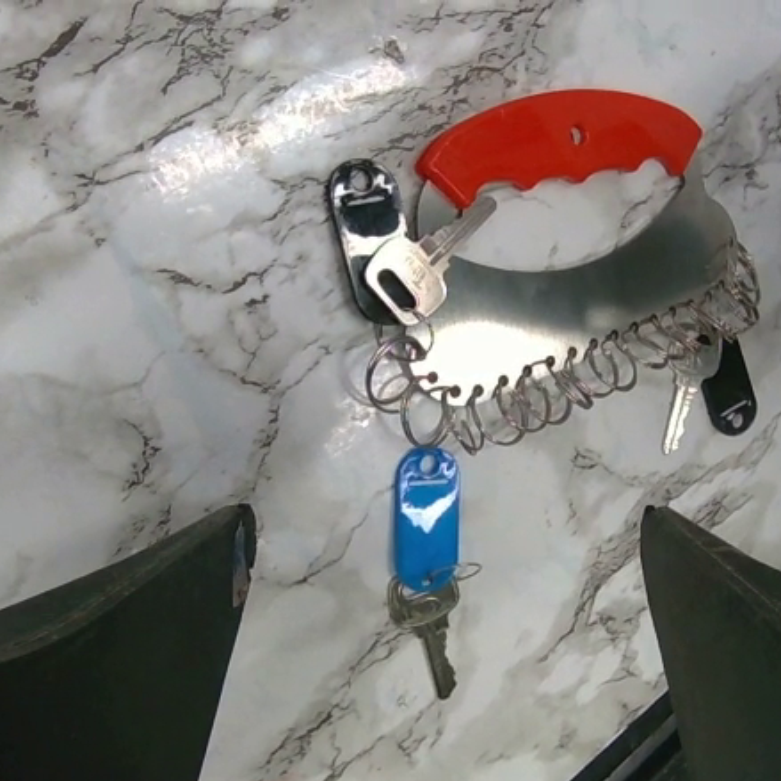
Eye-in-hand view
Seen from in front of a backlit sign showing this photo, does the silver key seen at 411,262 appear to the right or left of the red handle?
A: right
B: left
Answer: B
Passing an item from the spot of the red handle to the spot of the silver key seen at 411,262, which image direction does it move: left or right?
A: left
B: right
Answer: A
